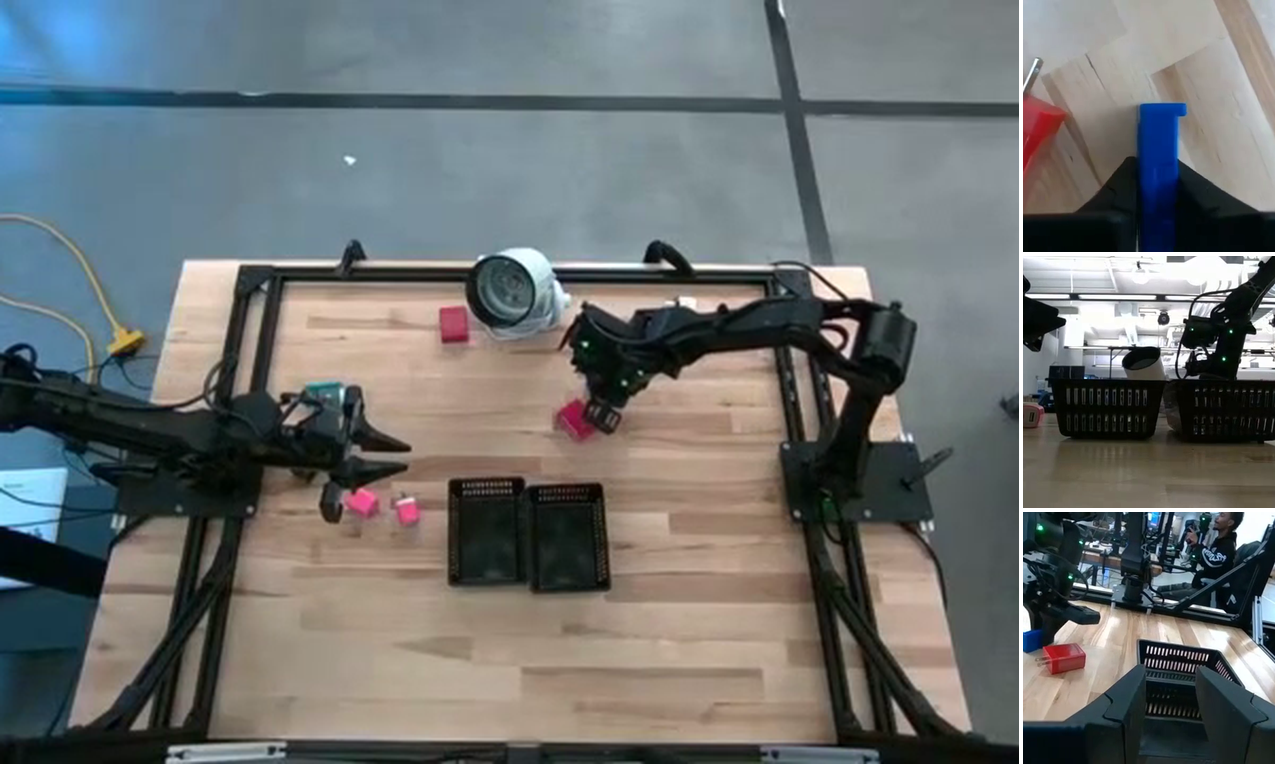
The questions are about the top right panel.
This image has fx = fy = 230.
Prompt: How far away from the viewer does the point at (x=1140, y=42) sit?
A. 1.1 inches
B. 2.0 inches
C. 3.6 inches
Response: C

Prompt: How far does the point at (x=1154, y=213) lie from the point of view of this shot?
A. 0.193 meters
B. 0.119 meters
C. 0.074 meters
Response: C

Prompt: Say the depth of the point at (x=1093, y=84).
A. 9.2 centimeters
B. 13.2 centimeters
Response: A

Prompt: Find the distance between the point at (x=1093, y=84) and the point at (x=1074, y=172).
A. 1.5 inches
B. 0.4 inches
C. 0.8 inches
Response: A

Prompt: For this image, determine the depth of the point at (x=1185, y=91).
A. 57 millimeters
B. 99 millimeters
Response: B

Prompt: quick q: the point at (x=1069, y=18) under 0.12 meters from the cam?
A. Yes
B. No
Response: A

